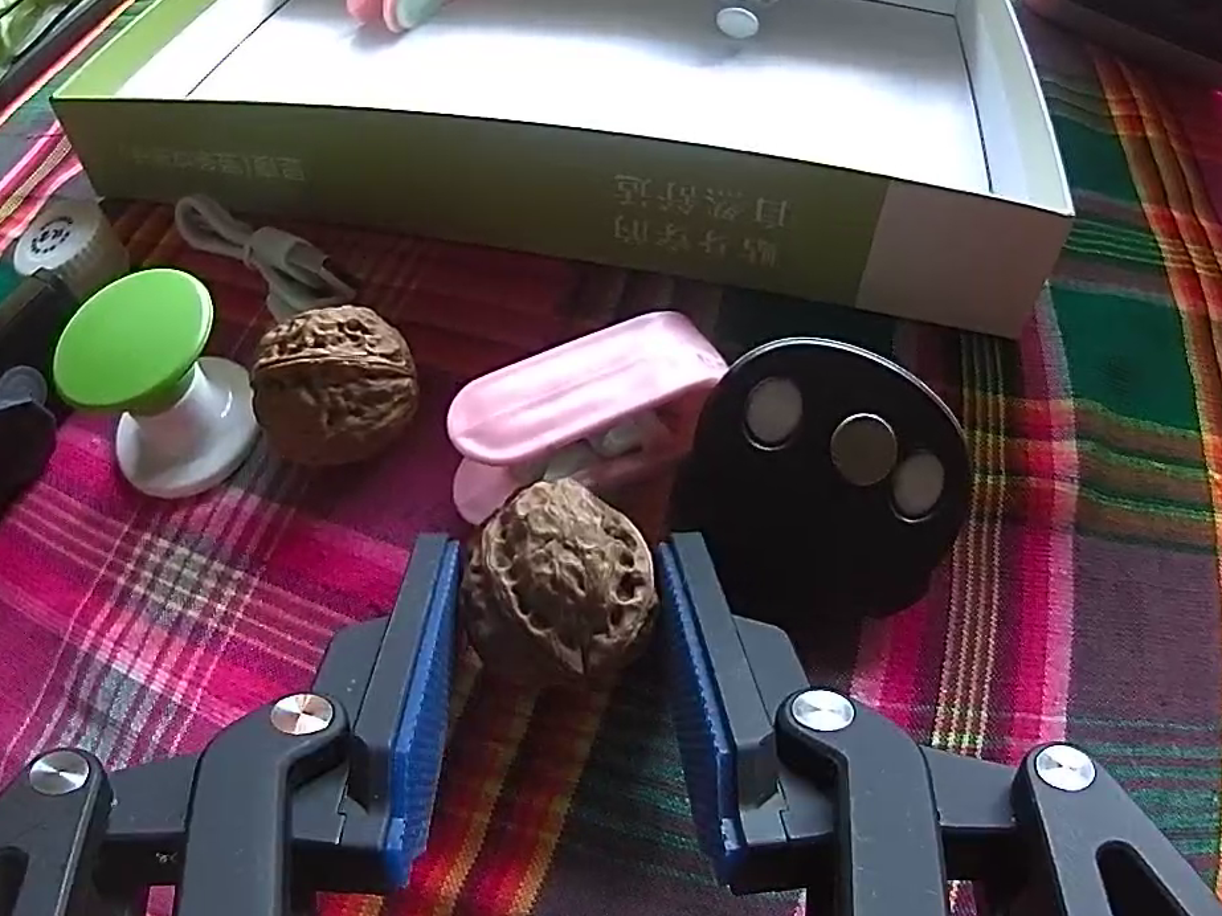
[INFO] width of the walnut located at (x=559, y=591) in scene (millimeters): 27
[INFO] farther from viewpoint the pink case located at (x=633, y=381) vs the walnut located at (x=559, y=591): pink case
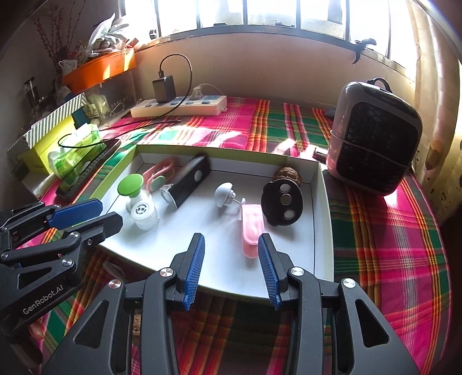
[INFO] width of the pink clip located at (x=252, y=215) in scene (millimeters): 17
